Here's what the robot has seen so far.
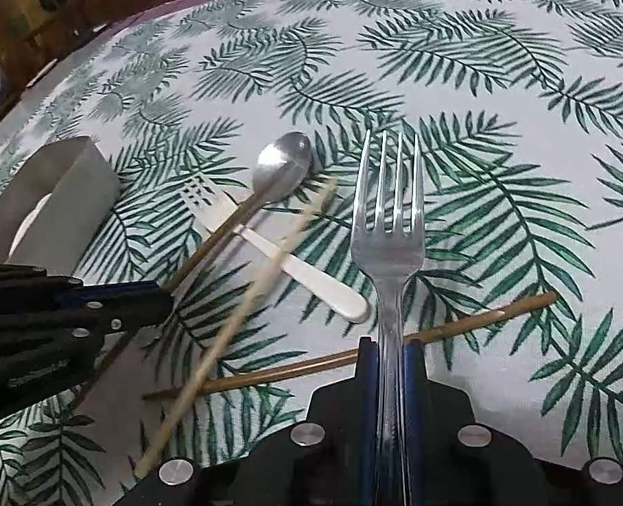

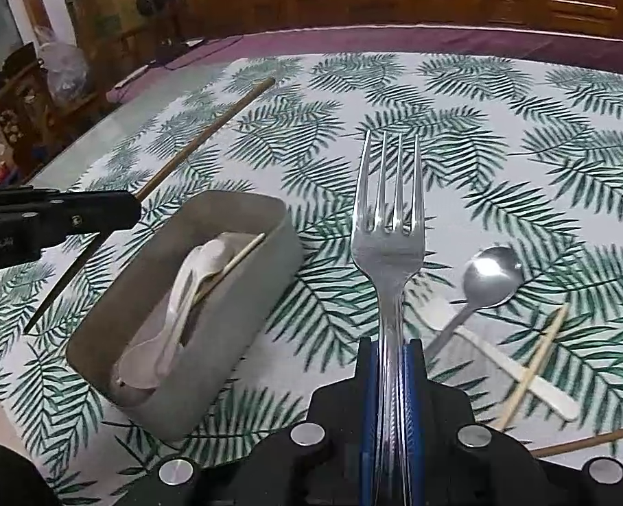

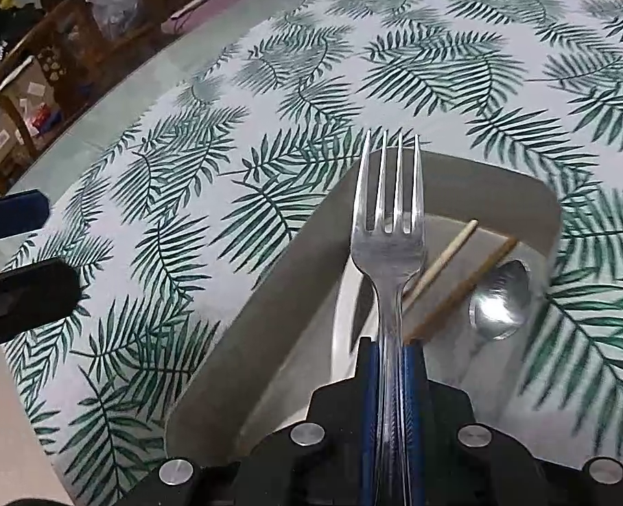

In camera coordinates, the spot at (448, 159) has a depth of 0.22 meters.
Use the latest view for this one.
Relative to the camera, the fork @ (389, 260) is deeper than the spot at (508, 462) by 0.08 meters.
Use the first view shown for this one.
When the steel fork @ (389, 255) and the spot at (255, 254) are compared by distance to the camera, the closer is the steel fork @ (389, 255).
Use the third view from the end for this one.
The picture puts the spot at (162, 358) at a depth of 0.22 meters.
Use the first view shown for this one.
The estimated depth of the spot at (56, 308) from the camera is 0.18 meters.
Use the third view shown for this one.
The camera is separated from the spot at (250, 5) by 0.76 meters.
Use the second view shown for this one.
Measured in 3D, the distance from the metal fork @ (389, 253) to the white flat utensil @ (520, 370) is 0.15 meters.
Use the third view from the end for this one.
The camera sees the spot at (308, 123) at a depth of 0.31 meters.
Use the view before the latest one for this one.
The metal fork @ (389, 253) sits 0.15 meters from the camera.
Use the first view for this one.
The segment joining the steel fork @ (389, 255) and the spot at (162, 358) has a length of 0.14 meters.
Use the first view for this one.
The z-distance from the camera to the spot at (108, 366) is 0.23 meters.
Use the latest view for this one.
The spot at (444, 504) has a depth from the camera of 0.06 meters.
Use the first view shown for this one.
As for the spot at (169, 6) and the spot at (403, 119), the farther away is the spot at (169, 6).
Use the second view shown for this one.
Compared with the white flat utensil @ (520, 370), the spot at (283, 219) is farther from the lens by 0.10 meters.
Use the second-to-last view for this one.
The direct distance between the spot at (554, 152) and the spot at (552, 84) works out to 0.19 meters.
